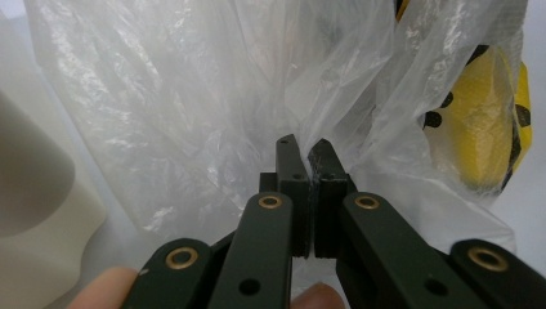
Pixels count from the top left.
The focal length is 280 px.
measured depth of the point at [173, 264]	2.3 inches.
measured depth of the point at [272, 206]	2.8 inches.
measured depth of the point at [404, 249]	2.2 inches.
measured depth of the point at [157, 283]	2.1 inches.
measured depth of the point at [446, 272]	2.0 inches.
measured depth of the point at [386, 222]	2.6 inches.
